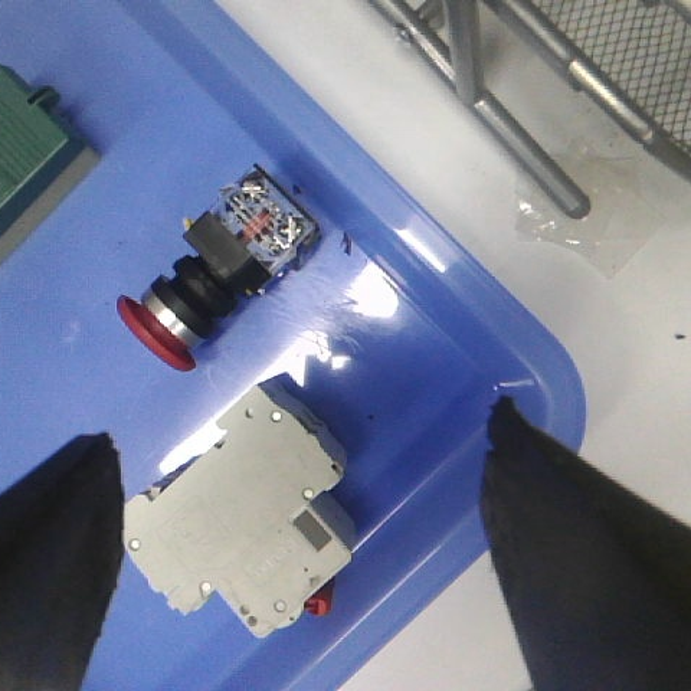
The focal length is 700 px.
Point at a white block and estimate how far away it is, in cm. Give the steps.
Location: (245, 526)
Edges: (194, 460), (316, 591)
Apparent size = sqrt((316 - 194)^2 + (591 - 460)^2) = 179 px
Real size: about 6.1 cm
Depth = focal length * real size / apparent size = 700 * 6.1 / 179 = 23.9 cm
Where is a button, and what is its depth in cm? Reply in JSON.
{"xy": [218, 275], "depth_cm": 25.4}
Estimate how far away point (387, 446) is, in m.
0.275
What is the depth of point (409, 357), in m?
0.276
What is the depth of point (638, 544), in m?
0.077
